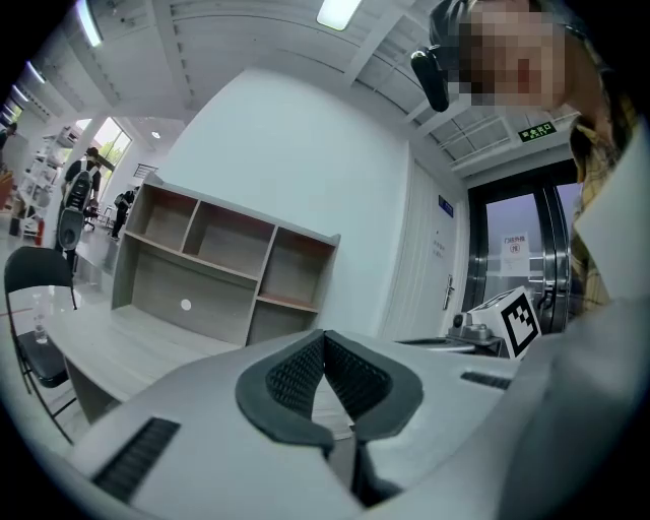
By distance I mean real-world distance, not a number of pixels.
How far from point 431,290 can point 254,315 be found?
1.298 meters

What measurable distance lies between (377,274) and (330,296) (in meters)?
0.312

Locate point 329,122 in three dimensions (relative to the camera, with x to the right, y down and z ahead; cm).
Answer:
(3.2, -86.6, 79.1)

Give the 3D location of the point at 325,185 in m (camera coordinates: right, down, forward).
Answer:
(0.005, -0.384, 0.767)

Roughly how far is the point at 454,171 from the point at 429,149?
504mm

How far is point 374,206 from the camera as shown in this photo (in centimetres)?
87.3

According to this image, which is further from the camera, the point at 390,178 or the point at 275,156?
the point at 390,178

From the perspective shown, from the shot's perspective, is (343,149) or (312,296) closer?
(312,296)

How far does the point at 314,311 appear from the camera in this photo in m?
0.590

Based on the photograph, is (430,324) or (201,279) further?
(430,324)

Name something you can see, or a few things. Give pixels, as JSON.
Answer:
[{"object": "chair", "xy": [37, 272]}, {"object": "bottle", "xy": [39, 328]}]

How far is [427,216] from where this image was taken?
3.668 ft

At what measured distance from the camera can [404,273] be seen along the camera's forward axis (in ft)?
3.240

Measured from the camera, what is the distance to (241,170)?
24.38 inches

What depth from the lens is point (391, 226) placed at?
914 mm

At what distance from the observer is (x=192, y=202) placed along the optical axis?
50.6 cm

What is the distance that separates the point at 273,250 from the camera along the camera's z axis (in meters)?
0.669

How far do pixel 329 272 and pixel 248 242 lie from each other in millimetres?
380
